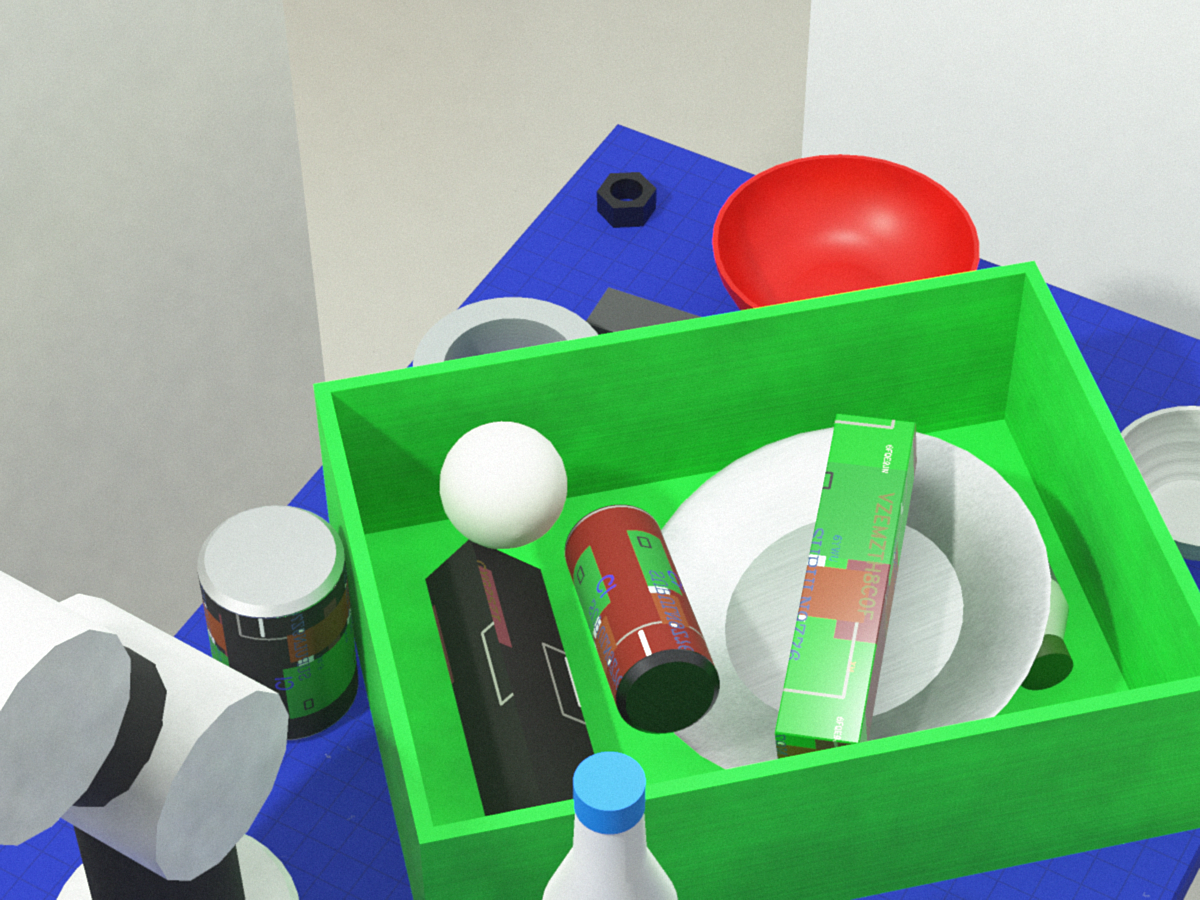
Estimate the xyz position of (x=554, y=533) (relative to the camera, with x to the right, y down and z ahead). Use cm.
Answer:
(-2.5, 4.6, 155.5)

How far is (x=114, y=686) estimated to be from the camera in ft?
3.613

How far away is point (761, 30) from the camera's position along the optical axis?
3221 mm

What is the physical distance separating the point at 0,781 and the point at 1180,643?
613mm

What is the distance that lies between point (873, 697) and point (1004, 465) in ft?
0.765

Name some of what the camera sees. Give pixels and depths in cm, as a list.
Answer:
- bowl [838,230]: 170.9 cm
- can [641,620]: 139.0 cm

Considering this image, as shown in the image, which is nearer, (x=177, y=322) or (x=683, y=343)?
(x=683, y=343)

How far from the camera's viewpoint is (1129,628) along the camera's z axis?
1.460 meters

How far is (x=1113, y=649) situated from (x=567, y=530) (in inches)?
12.03

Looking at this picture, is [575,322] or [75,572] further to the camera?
[75,572]

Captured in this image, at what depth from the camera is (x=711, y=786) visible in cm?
129.4

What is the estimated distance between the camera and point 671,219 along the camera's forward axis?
5.686 ft

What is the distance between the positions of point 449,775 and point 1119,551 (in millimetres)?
367

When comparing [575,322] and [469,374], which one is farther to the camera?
[575,322]

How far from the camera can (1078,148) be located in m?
2.026

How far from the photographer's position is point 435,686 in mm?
1482

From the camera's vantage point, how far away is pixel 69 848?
1.417 meters

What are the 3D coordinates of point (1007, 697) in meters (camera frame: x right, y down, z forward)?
(0.204, 0.124, 1.402)
